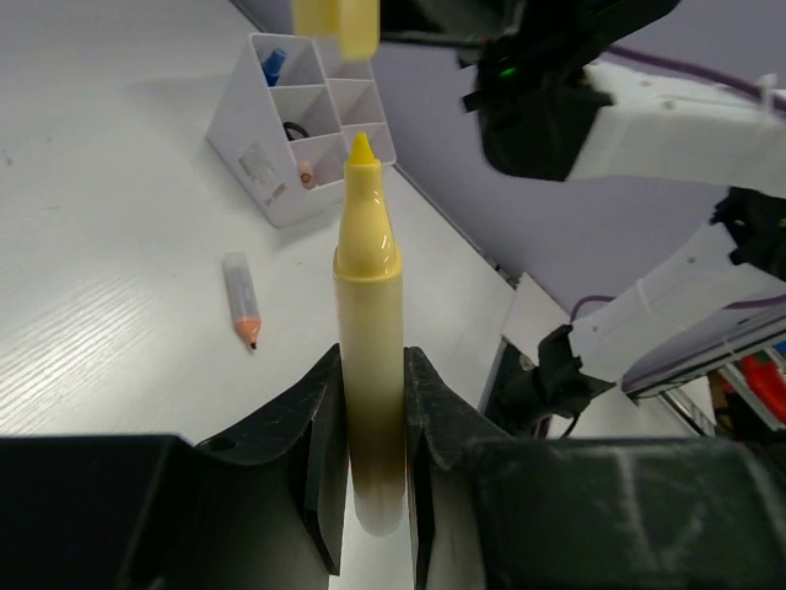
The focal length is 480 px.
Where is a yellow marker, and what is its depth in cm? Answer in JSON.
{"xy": [366, 261], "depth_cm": 9.8}
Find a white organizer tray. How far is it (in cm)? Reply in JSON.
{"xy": [323, 92], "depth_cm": 54.7}
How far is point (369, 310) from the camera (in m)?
0.101
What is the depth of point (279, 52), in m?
0.483
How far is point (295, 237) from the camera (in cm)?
55.6
